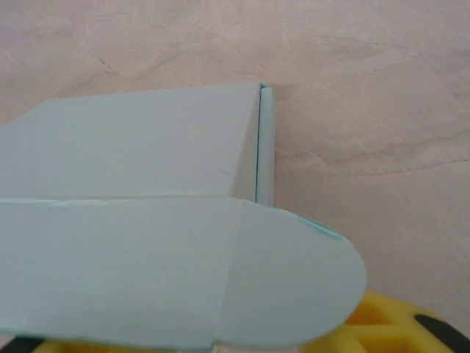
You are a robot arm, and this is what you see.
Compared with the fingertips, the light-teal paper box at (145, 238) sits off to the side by 22 mm to the left.
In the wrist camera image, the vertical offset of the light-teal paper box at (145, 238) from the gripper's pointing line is 28 mm up.
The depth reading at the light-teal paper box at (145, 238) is 70 mm.
